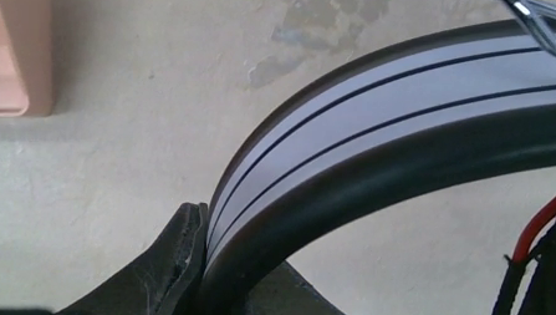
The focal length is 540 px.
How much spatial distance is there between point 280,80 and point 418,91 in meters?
0.216

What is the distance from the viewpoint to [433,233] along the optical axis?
1.030 feet

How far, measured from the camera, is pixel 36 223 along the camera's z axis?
10.98 inches

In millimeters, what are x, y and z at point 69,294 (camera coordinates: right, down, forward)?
(-112, 73, 284)

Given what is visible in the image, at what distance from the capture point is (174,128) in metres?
0.287

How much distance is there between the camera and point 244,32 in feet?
0.950

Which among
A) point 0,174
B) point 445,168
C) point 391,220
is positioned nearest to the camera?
point 445,168

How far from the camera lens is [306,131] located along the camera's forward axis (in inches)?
3.44

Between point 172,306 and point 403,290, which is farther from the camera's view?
point 403,290

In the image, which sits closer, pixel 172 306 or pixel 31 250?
pixel 172 306

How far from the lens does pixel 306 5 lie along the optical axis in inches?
11.57

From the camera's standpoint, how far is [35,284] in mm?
281

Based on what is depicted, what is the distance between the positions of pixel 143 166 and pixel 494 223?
204 millimetres

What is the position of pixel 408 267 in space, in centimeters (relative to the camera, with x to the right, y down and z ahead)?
(7.4, 6.2, 31.3)

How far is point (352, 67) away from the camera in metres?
0.094

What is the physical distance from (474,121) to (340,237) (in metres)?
0.238

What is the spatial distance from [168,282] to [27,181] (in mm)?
220

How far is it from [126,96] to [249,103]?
2.62 inches

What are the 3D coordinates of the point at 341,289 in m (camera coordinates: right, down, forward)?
(0.035, 0.074, 0.307)

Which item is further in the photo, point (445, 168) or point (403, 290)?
point (403, 290)

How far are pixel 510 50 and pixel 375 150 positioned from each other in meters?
0.029

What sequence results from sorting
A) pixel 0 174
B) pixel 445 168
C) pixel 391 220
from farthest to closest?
pixel 391 220 → pixel 0 174 → pixel 445 168

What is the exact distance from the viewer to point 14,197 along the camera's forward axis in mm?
276
